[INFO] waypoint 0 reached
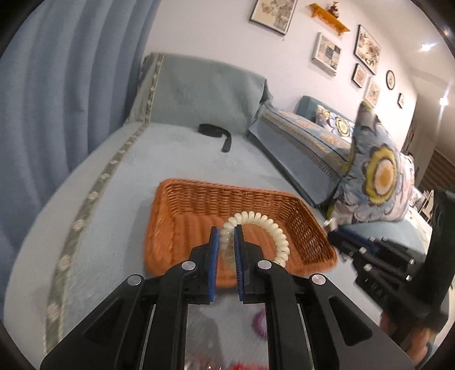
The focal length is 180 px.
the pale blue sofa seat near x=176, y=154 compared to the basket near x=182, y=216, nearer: basket
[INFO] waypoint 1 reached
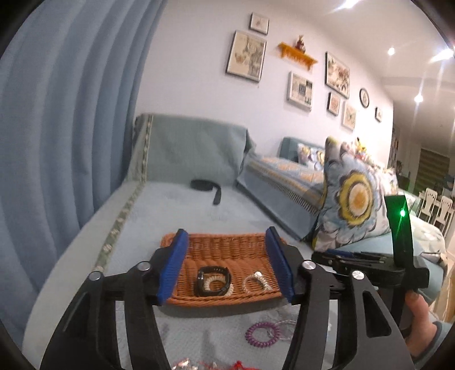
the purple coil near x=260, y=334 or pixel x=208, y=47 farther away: pixel x=208, y=47
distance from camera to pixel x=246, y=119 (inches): 52.9
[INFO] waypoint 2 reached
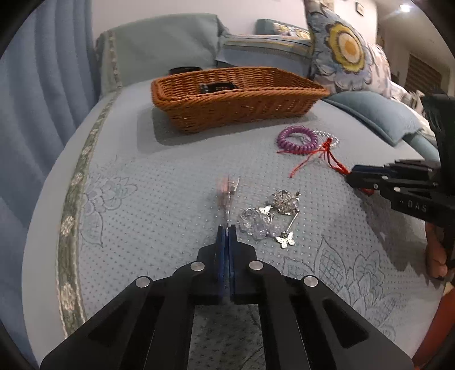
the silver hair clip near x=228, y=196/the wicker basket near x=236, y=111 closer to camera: silver hair clip
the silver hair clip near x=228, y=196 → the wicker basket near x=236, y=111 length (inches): 5.2
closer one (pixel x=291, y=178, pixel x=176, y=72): pixel x=291, y=178
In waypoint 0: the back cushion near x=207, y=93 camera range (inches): 36.5
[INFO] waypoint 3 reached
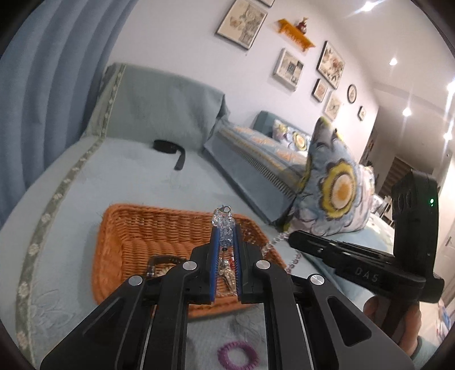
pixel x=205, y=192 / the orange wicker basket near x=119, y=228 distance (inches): 14.0
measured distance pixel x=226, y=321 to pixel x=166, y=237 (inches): 7.2
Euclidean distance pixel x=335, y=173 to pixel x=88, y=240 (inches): 23.6
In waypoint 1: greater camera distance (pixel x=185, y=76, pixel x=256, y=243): pixel x=185, y=76
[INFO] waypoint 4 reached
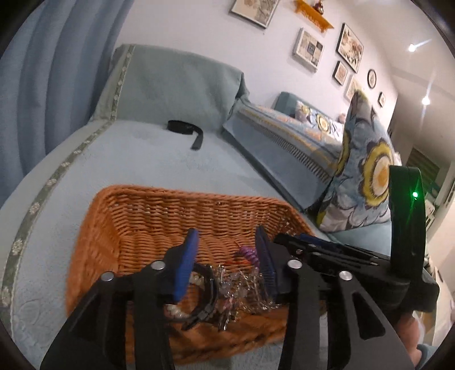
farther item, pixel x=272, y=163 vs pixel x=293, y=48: pixel x=293, y=48
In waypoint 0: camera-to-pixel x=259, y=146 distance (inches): 37.1
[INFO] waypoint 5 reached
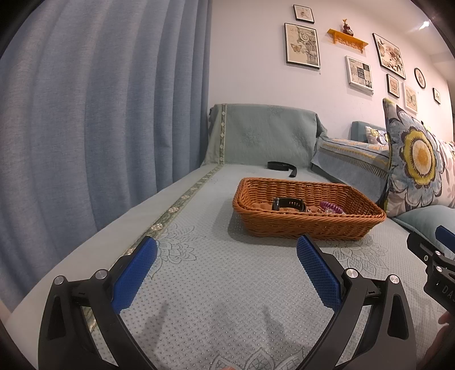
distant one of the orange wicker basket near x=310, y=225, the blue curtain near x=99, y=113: blue curtain
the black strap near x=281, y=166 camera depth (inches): 41.1
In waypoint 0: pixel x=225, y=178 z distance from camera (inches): 19.6
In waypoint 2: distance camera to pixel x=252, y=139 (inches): 8.7
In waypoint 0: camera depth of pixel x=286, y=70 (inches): 42.1
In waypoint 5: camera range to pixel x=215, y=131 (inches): 46.9
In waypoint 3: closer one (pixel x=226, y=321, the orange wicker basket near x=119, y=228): pixel x=226, y=321
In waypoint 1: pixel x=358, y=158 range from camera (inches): 19.4
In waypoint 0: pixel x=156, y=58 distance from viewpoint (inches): 30.3
